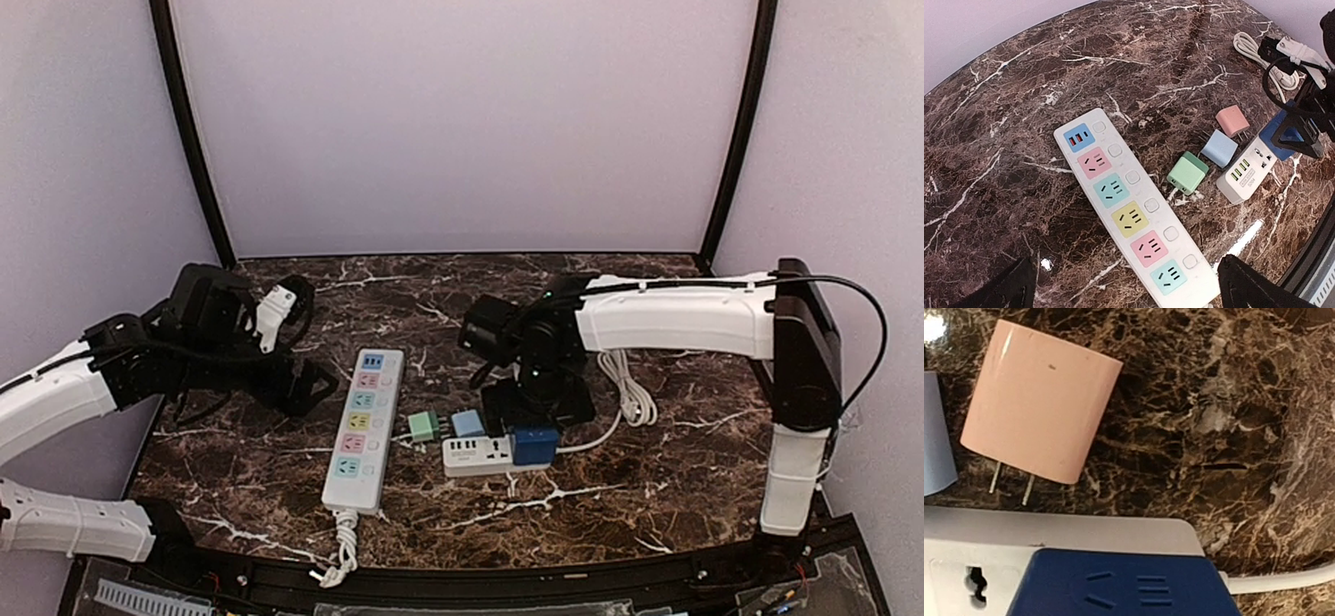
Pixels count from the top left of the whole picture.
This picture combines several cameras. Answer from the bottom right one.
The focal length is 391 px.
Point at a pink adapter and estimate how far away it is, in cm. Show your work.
Pixel: (1041, 401)
Edge pixels: (1014, 468), (1061, 339)
Apparent span = √((1061 − 1014)² + (468 − 339)²) = 137 px
True span ≈ 4.2 cm
Depth = focal length × true span ÷ apparent span = 391 × 4.2 ÷ 137 = 12.0 cm
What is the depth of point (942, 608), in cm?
12.6
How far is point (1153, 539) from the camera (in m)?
0.136
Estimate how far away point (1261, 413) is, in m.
0.144
